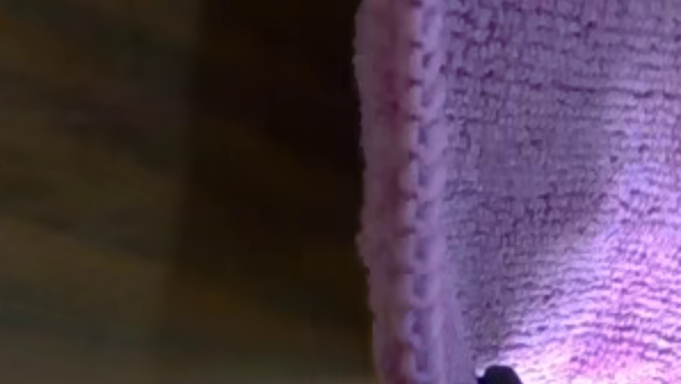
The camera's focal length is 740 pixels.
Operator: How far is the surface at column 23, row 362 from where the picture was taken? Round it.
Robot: 8 cm
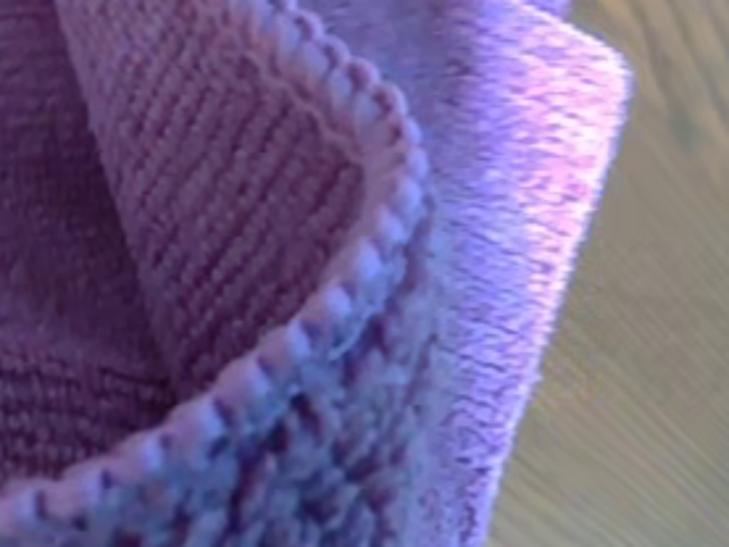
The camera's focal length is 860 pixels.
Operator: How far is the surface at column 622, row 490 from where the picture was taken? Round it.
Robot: 36 cm
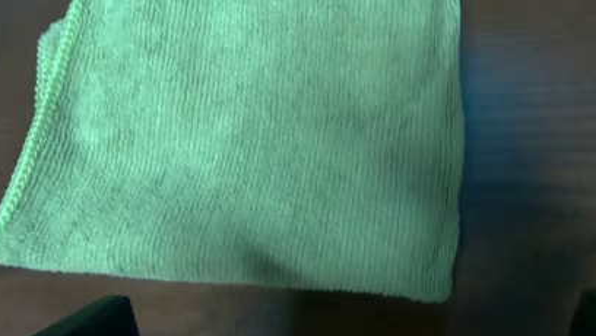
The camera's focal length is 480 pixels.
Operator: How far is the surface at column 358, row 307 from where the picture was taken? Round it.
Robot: 17 cm
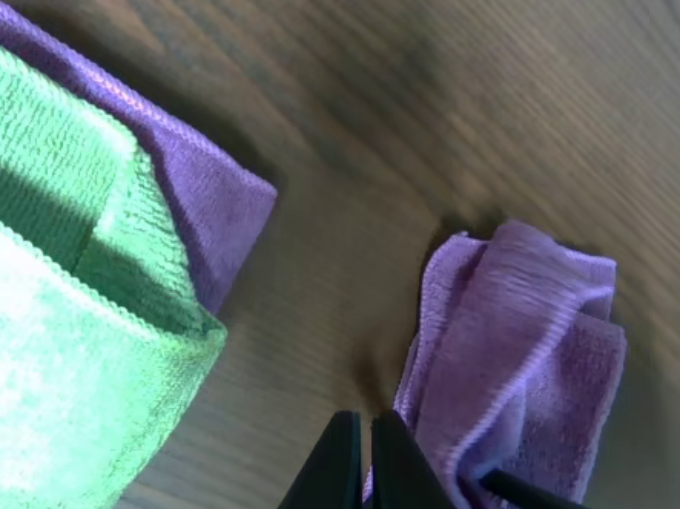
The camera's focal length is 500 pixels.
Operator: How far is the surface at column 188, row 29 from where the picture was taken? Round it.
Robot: 21 cm
